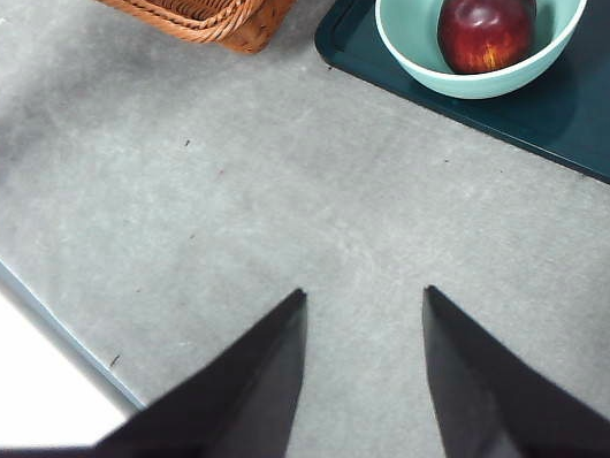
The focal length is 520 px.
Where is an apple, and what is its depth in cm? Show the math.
Position in the image: (487, 9)
Endpoints: (439, 18), (534, 18)
Apparent span = 534 - 439 = 95 px
Physical span ~ 5.5 cm
Distance = focal length * physical span / apparent span = 520 * 5.5 / 95 = 30.1 cm
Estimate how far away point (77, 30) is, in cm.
48.2
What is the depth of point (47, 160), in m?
0.426
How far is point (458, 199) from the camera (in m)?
0.316
